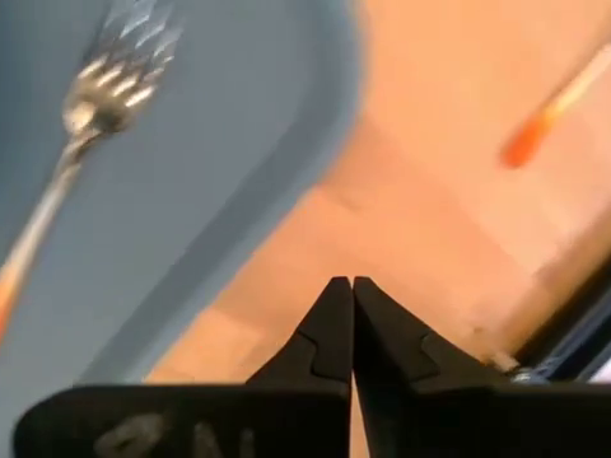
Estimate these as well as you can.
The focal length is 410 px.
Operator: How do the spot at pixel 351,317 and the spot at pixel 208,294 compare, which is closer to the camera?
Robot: spot at pixel 351,317
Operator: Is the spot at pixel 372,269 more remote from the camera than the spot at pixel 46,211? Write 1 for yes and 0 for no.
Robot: 1
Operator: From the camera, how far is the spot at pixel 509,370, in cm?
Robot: 34.2
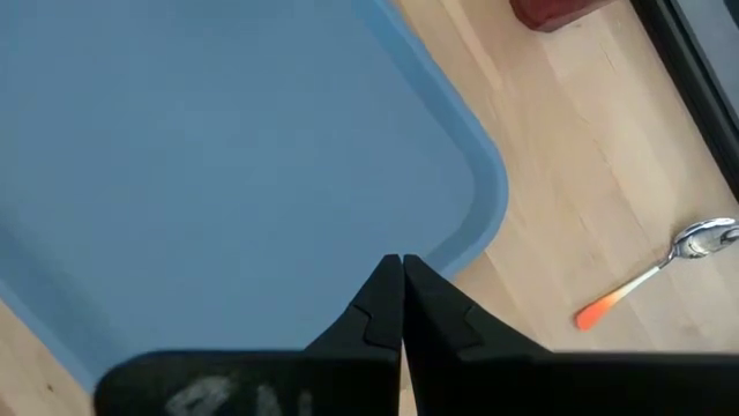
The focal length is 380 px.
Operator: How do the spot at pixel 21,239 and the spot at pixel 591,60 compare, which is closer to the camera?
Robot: spot at pixel 21,239
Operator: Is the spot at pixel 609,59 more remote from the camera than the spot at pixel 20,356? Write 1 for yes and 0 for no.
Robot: 1
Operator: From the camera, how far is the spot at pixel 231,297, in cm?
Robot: 31.6
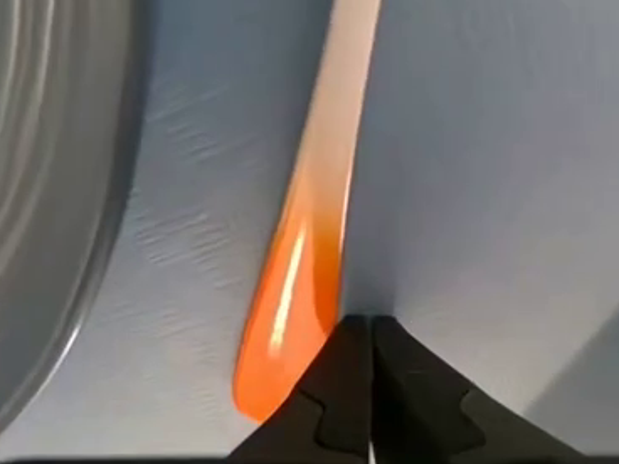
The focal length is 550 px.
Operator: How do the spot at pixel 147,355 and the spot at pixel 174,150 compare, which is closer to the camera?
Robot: spot at pixel 174,150
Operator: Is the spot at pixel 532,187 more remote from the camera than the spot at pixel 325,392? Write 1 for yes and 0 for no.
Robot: 1
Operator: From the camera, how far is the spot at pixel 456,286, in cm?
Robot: 11.1
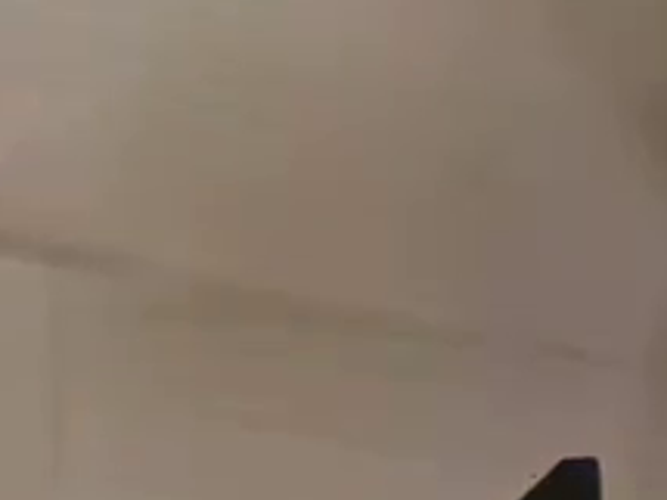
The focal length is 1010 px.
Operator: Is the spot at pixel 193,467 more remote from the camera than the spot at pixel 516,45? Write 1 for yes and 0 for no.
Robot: 1
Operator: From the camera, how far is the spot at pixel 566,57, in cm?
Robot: 12.4
